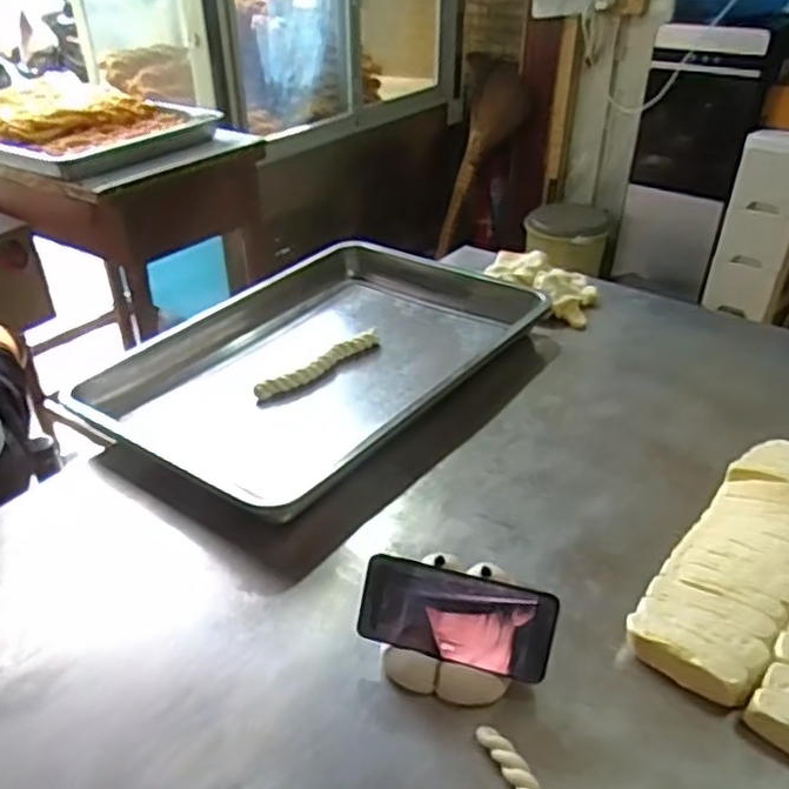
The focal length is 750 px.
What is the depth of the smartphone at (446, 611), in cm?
64.3
